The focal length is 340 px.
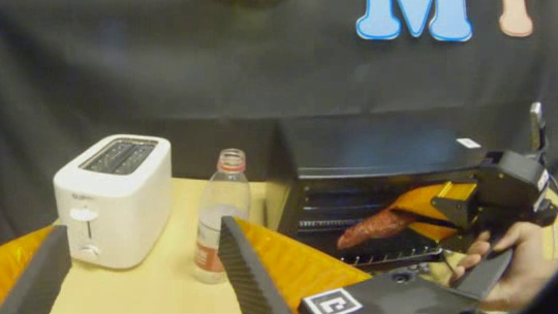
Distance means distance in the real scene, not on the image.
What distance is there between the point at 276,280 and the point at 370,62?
709 mm

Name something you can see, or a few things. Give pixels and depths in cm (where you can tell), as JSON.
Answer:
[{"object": "oven", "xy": [369, 187], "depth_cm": 43.2}, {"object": "white toaster", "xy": [113, 199], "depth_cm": 38.1}, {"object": "bottle", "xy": [217, 216]}]

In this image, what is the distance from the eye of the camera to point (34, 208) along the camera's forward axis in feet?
2.445

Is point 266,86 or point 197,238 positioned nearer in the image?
point 197,238

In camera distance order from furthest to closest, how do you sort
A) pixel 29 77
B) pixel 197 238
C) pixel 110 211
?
1. pixel 29 77
2. pixel 197 238
3. pixel 110 211

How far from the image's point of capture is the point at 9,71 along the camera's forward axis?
1.838 feet

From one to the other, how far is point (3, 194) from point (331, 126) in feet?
2.891

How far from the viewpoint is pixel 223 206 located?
15.68 inches

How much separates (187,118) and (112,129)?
0.604 ft

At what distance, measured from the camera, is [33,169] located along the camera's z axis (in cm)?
68.8

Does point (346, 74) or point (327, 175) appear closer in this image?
point (327, 175)

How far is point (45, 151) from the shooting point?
26.52 inches

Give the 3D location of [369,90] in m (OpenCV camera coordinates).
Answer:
(0.221, -0.157, 0.752)

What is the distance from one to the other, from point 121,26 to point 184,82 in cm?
20.2

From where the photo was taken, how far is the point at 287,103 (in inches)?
28.93

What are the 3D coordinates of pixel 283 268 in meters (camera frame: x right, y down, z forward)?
(0.006, 0.047, 0.119)

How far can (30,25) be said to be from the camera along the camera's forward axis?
0.542m

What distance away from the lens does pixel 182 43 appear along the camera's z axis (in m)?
0.641
